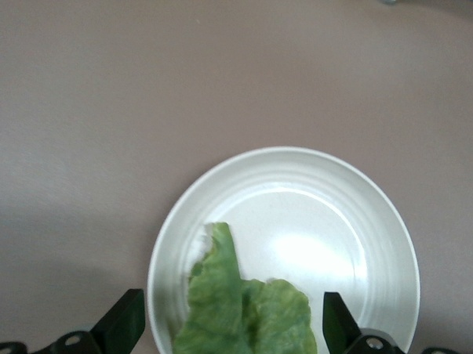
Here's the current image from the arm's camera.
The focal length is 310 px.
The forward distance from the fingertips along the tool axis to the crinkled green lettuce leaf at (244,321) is 53 millimeters.
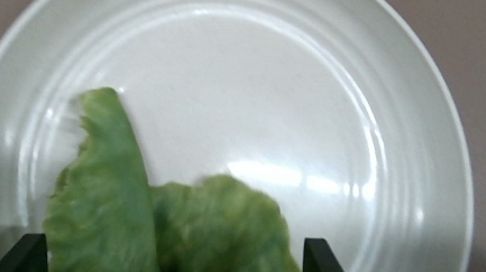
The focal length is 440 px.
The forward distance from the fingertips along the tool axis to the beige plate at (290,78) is 36 millimeters.
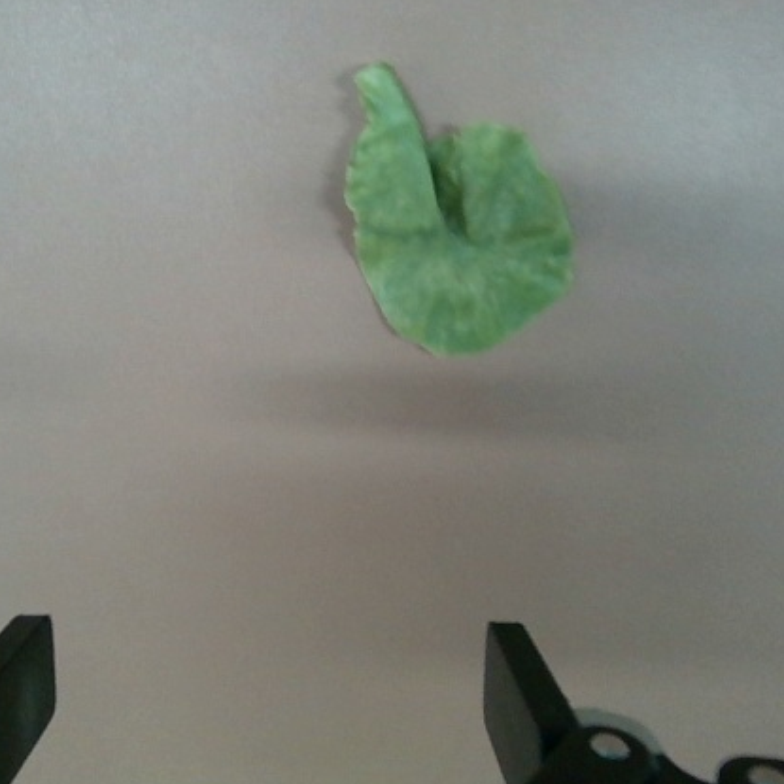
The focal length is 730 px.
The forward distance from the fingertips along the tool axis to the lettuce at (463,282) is 213 millimeters.
